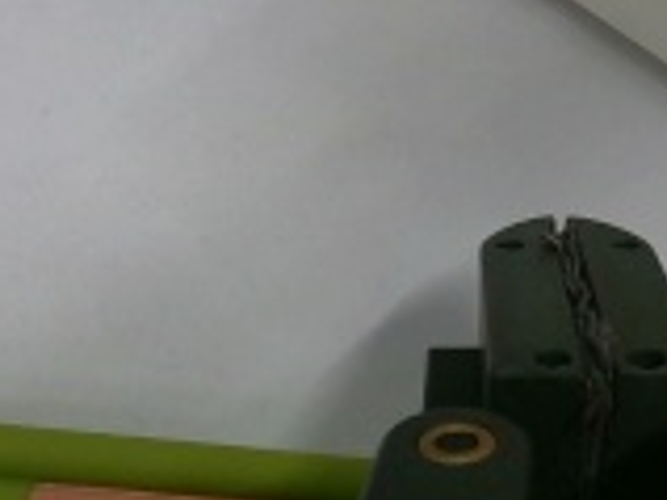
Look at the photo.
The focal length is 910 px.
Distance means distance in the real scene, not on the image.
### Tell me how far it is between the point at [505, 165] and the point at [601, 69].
0.9 inches

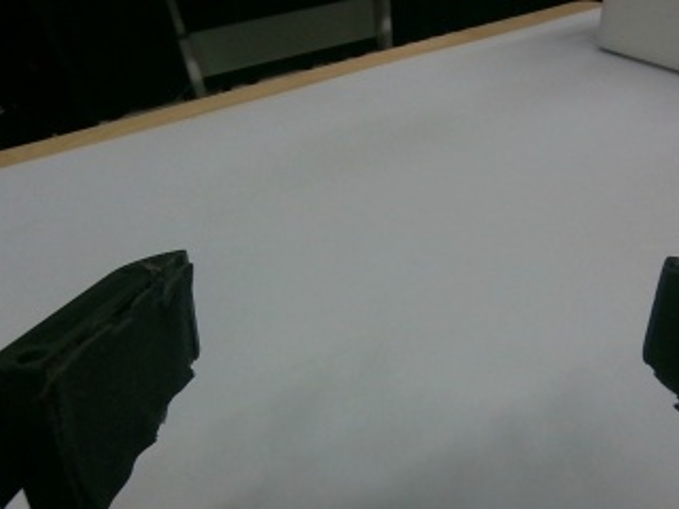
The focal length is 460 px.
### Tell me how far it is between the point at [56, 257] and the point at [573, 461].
11.0 inches

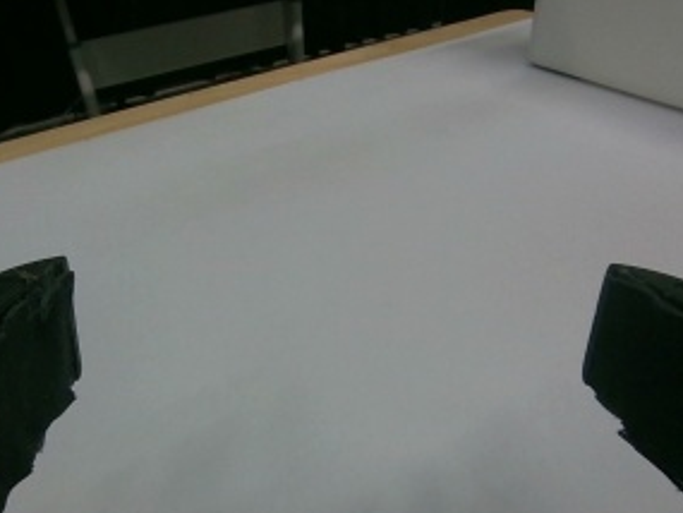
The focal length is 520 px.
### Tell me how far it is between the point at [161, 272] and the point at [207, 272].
1.0 inches

